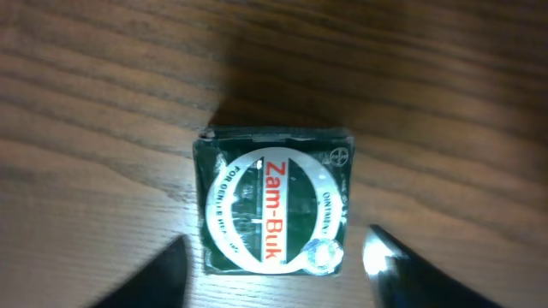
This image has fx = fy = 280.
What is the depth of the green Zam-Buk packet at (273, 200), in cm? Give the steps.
True size ≈ 6.2 cm
Edges: (198, 200), (348, 201)
Size in pixels = √((348 - 198)² + (201 - 200)²) = 150 px
Depth = focal length · true size / size in pixels = 280 · 6.2 / 150 = 11.6 cm
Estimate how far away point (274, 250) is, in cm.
12.0
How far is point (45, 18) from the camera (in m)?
0.118
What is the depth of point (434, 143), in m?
0.135
